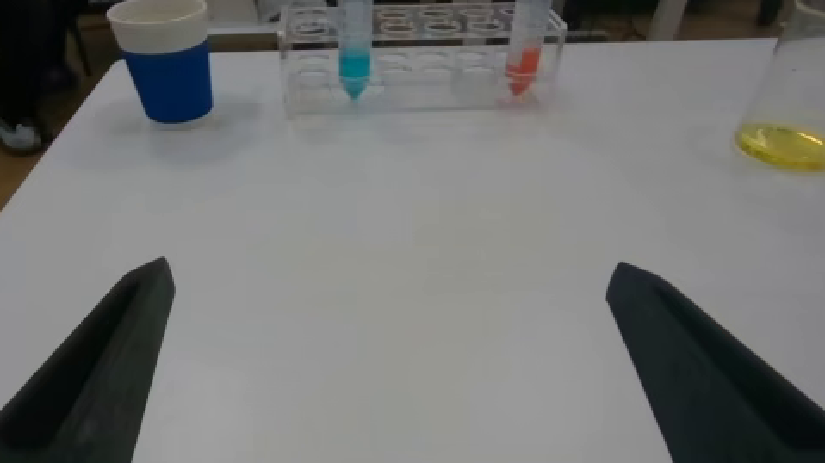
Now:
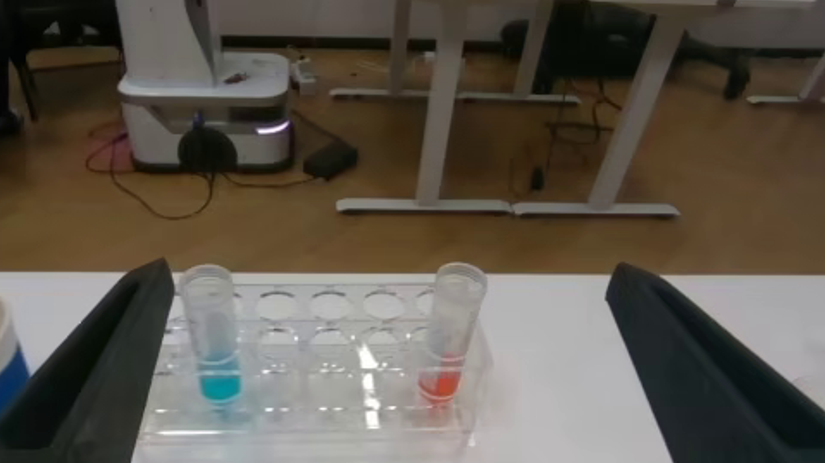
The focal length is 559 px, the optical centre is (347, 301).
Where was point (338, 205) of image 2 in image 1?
hidden
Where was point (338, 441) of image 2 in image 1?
[442, 116]
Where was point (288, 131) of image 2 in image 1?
hidden
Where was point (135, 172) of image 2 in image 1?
hidden
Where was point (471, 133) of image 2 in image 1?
hidden
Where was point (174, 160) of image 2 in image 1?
hidden
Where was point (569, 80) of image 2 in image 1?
[597, 17]
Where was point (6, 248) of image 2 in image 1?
hidden
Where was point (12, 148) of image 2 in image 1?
[72, 99]
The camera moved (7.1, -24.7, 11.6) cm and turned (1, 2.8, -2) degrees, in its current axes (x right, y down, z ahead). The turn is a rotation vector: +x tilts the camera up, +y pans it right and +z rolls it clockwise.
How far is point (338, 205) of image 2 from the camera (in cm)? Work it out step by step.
In image 1: hidden, so can't triangulate
Depth by eye ≈ 185.6 cm
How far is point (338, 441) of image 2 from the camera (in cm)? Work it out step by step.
In image 1: (442, 116)
Lens distortion: small
With the camera's turn undone = (442, 116) rotated by (-1, -2.8, 2) degrees = (420, 131)
Disparity in y = 131 - 441 = -310 px
Pixels from centre = 131 - 301 = -170 px
Depth = (focal length × move down - pixels from centre × move ahead) / disparity = (559 × (-24.7) - (-170) × 11.6) / (-310) = (-13807.3 - (-1972)) / (-310) = -11835.3 / (-310) = 38.2 cm
